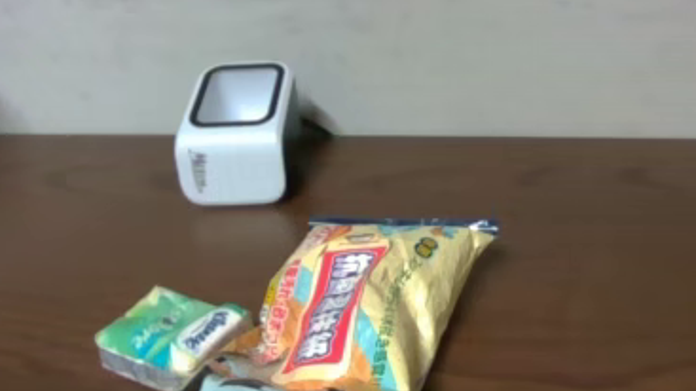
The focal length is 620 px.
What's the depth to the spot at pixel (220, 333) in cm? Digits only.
32
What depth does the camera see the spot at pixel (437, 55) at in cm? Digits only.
56
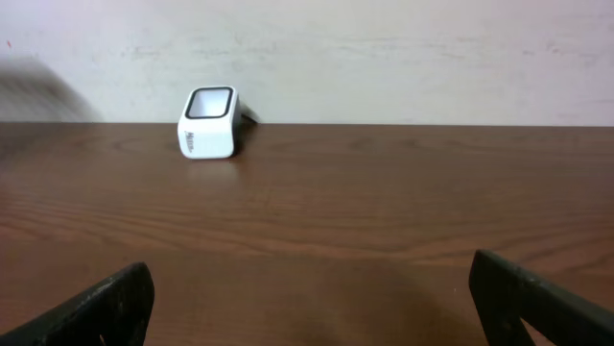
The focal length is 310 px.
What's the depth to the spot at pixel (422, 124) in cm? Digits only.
57
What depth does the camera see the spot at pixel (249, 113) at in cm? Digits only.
61
